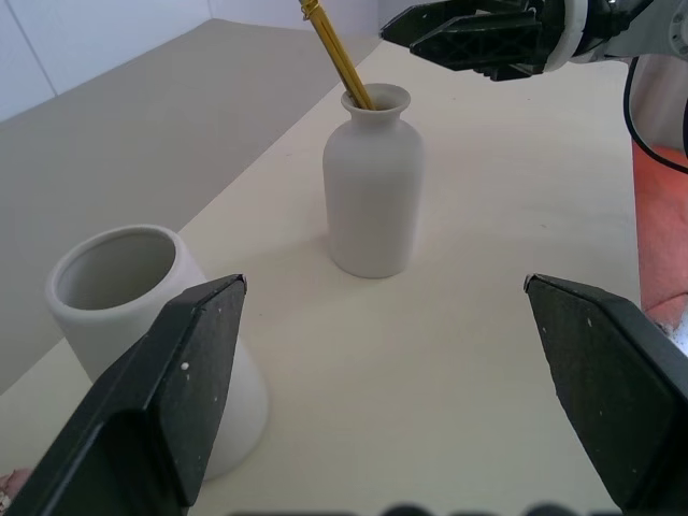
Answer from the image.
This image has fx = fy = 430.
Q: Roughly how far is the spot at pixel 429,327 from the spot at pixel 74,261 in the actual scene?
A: Roughly 224 millimeters.
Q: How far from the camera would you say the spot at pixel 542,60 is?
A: Roughly 271 millimeters.
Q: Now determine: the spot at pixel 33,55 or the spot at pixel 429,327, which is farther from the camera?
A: The spot at pixel 33,55.
